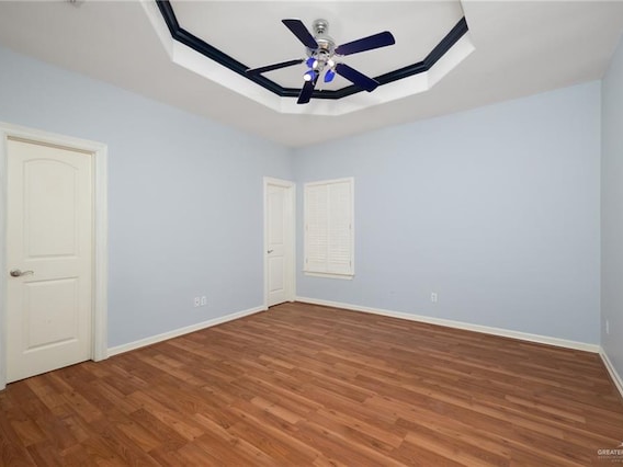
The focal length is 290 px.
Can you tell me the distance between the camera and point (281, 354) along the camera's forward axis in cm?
316

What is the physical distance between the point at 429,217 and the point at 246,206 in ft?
9.08

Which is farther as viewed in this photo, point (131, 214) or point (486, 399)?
point (131, 214)

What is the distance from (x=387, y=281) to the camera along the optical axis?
4.55 meters

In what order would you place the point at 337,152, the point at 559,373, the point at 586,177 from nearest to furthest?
the point at 559,373 → the point at 586,177 → the point at 337,152

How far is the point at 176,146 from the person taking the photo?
3744 millimetres

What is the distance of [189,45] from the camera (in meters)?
2.84

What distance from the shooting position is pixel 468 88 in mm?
3270

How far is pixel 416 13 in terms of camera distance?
8.17ft

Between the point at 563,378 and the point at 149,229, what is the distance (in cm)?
441

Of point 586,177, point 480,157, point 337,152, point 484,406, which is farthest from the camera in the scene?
point 337,152

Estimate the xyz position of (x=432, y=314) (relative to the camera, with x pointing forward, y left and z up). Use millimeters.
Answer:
(4144, -1696, -1129)

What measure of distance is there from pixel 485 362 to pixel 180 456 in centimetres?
277

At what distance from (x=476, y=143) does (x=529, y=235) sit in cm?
131

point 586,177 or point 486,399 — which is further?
point 586,177

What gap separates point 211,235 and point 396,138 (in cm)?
310

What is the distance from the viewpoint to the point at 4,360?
2.46m

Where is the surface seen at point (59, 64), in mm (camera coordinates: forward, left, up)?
(2737, 2362, 1590)

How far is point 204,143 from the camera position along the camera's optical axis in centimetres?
408

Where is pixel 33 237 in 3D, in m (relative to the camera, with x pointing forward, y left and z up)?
(2.68, 2.56, -0.03)

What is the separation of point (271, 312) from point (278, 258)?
1037 millimetres

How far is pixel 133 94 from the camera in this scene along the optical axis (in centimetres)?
333

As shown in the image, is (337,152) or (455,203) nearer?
(455,203)
